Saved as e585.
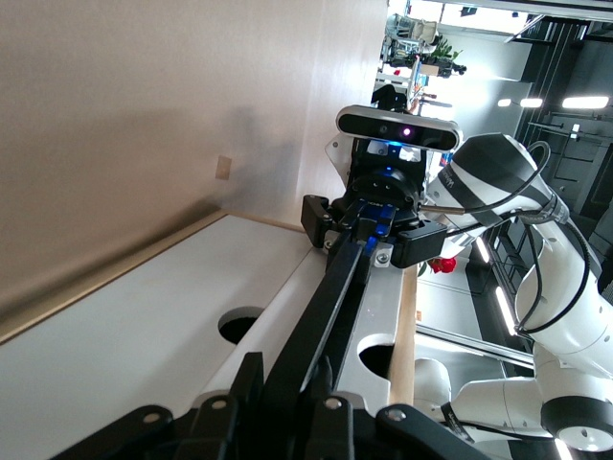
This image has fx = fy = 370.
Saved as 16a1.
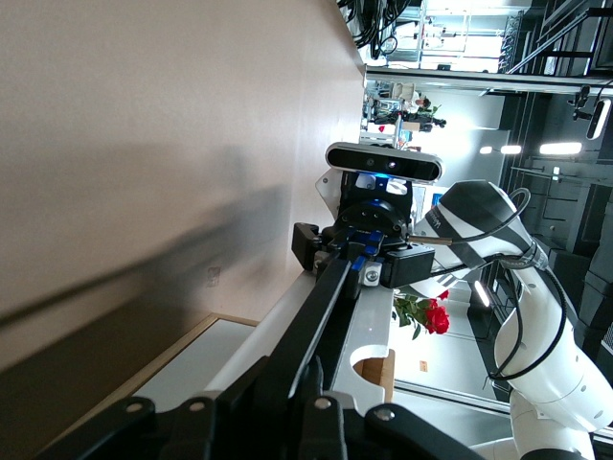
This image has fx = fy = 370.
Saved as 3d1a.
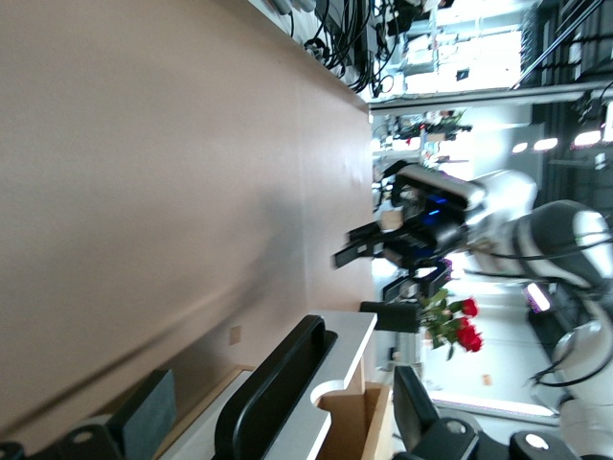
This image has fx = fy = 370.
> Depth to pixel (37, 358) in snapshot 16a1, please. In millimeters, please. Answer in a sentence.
The distance between the lens and pixel (37, 358) in snapshot 16a1 is 212 millimeters.
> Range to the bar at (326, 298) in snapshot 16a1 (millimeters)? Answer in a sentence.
The estimated depth of the bar at (326, 298) in snapshot 16a1 from the camera is 198 millimeters.
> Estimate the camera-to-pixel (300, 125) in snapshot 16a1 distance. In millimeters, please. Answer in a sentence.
From the lens, pixel (300, 125) in snapshot 16a1 is about 648 millimeters away.
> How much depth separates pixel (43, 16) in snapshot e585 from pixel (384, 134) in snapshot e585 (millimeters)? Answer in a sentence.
The front-to-back separation from pixel (43, 16) in snapshot e585 back to pixel (384, 134) in snapshot e585 is 150 millimeters.
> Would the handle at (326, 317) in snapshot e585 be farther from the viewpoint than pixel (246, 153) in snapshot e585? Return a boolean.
false
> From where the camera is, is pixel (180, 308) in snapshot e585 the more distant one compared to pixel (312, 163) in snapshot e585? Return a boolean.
false
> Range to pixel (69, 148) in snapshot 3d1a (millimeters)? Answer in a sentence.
Pixel (69, 148) in snapshot 3d1a appears at a camera distance of 271 millimeters.
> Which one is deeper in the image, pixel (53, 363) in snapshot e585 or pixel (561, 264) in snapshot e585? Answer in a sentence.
Looking at pixel (561, 264) in snapshot e585 and pixel (53, 363) in snapshot e585, the one further back is pixel (561, 264) in snapshot e585.
